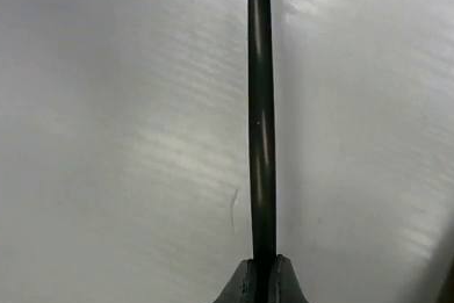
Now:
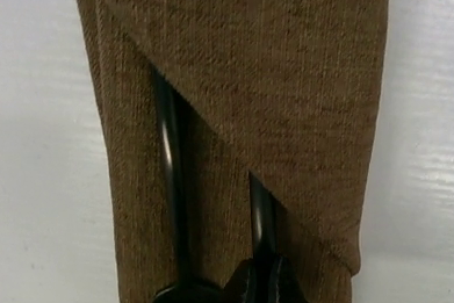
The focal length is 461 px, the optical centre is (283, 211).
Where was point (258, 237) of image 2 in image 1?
moved
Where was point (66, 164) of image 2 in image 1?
[453, 138]
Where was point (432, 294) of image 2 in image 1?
out of view
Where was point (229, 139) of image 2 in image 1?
out of view
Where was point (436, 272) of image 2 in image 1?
out of view
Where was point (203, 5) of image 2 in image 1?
out of view
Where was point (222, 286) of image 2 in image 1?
moved
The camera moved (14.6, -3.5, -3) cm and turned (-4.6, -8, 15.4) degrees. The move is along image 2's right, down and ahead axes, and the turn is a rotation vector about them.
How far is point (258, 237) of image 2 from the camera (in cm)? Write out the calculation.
Match in image 1: it moved, so can't triangulate
Depth by eye ≈ 14.5 cm
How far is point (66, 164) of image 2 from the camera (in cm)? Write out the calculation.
Match in image 1: (453, 138)
Lens distortion: small
Without the rotation = (453, 138) rotated by (4.6, 8, -15.4) degrees = (501, 39)
Parallax in x = 501 − 66 = 435 px
Pixels from centre = 501 − 283 = 218 px
Depth = (focal length × move right − pixels from centre × move ahead) ÷ parallax = (461 × 14.6 − 218 × (-3)) ÷ 435 = (6730.6 − (-654)) ÷ 435 = 7384.6 ÷ 435 = 17.0 cm
